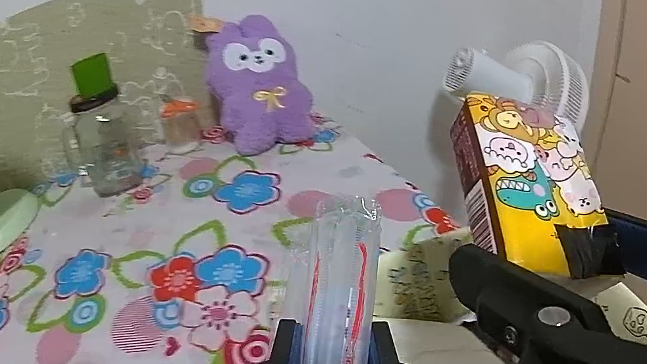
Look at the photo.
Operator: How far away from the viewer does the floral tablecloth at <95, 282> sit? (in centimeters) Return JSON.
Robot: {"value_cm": 36.6}
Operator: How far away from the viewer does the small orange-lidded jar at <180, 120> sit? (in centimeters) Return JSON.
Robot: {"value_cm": 53.9}
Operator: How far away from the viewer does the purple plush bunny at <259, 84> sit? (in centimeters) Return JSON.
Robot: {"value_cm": 52.8}
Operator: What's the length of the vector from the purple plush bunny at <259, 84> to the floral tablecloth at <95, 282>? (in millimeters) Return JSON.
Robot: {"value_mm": 334}
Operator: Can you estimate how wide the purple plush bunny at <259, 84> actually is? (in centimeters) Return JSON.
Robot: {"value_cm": 12.4}
